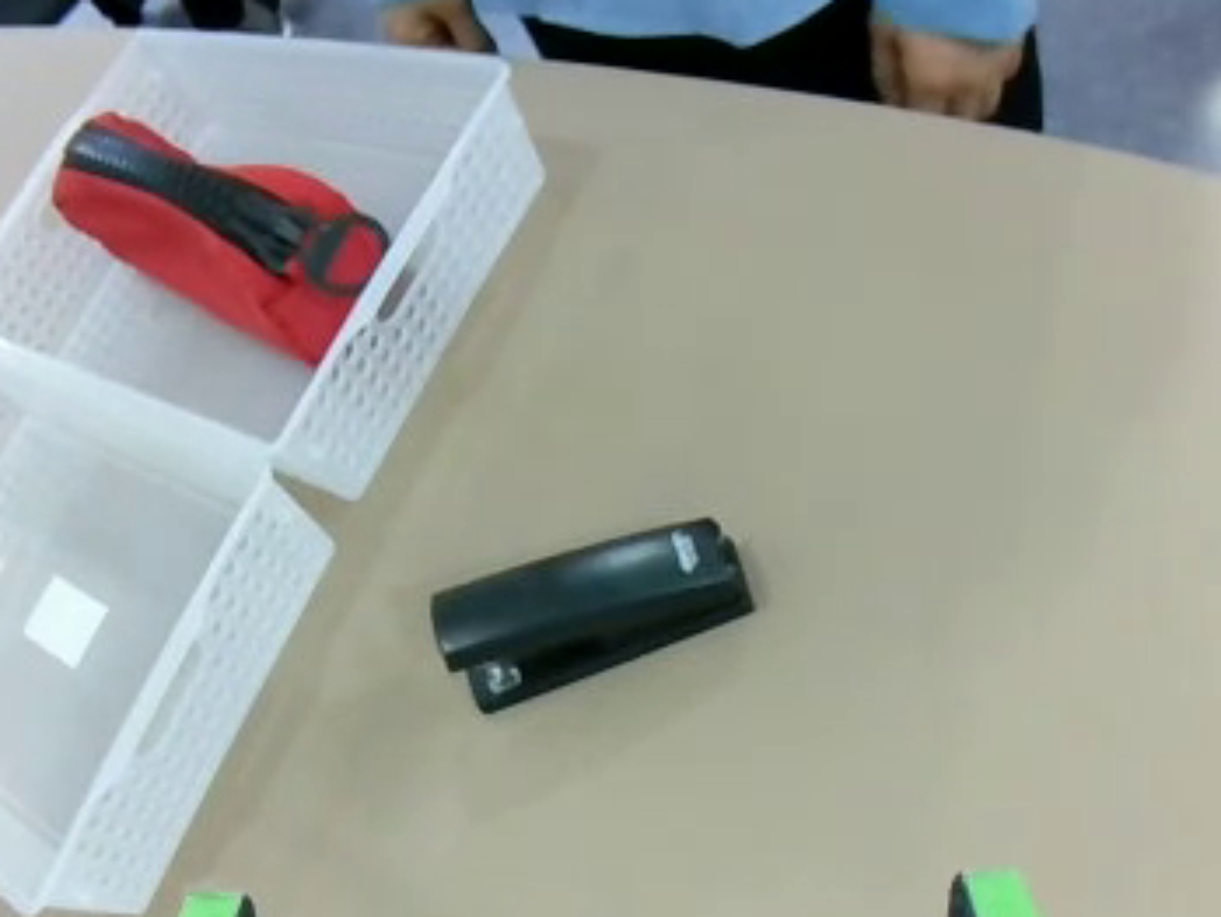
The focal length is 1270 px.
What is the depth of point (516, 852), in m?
0.484
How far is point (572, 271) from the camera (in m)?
0.584
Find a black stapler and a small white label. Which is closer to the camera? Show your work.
Black stapler: pixel (540, 624), depth: about 46.3 cm
Small white label: pixel (68, 617), depth: about 61.8 cm
Depths: 46.3 < 61.8
Closer to the camera: black stapler
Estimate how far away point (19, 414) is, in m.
0.687
